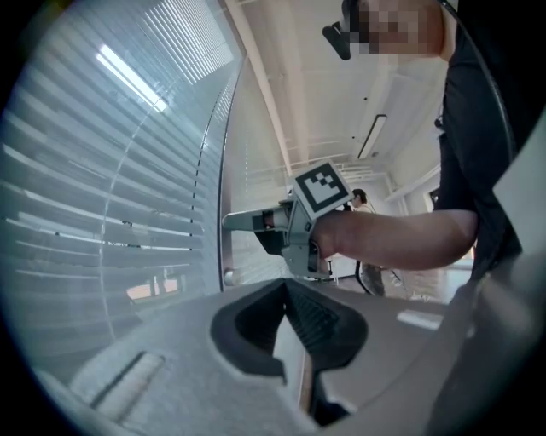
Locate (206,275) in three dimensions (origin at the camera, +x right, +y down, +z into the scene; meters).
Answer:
(-0.119, 0.102, 0.191)

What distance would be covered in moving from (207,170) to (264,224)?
0.17 m

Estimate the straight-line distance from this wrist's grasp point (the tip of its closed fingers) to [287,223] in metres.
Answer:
0.07

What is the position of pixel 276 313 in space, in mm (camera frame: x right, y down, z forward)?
(0, 79, 88)

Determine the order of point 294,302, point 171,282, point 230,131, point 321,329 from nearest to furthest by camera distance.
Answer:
point 321,329, point 294,302, point 171,282, point 230,131

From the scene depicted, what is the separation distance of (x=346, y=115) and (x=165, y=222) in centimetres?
295.6

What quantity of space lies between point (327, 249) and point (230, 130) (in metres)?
0.41

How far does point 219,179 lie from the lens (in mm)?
260

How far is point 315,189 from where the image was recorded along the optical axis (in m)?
0.15

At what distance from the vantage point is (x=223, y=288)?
0.652 feet

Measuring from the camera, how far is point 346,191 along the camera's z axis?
14.7cm

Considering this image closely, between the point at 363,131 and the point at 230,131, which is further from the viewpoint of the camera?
the point at 363,131

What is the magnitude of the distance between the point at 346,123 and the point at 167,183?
9.912 feet

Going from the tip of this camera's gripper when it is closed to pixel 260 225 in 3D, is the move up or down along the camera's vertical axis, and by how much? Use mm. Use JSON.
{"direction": "up", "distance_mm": 40}

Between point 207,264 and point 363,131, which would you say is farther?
point 363,131

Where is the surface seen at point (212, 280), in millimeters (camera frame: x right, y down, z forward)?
(-113, 115, 199)

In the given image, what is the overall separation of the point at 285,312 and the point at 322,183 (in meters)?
0.14

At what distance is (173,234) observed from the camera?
15.0 centimetres

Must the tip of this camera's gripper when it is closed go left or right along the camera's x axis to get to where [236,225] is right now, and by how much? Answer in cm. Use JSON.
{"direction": "left", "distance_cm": 6.9}

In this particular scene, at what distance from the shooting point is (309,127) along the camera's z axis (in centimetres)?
219.1

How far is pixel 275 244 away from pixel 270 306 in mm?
143

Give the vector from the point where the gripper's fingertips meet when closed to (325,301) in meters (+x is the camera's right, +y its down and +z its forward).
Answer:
(0.020, -0.003, -0.046)

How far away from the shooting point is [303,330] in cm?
7.5

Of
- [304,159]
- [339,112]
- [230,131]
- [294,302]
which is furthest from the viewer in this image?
[304,159]

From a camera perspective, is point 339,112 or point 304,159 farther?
point 304,159

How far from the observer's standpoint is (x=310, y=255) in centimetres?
17.3

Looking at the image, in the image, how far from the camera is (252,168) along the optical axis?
0.50 metres
